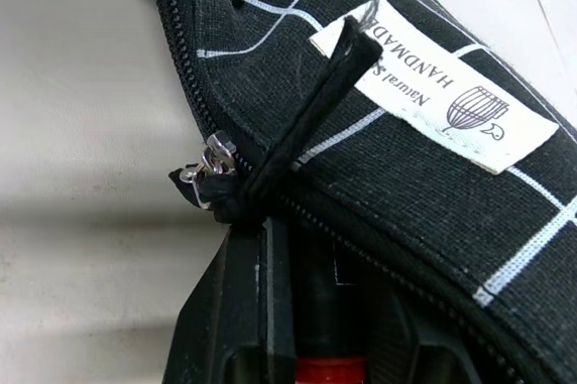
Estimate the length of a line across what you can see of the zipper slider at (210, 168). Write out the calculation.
Actual span ~ 1.3 cm
Opposite edges: (193, 191), (232, 143)
Span in the image = sqrt((232 - 193)**2 + (191 - 143)**2) = 62 px
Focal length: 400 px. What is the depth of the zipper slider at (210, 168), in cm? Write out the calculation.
Depth = focal length * actual span / span in the image = 400 * 1.3 / 62 = 8.4 cm
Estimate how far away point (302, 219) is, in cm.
7.7
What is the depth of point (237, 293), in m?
0.063
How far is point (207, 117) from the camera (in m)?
0.088
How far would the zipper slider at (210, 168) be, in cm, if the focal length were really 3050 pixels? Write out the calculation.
Depth = focal length * actual span / span in the image = 3050 * 1.3 / 62 = 64.0 cm
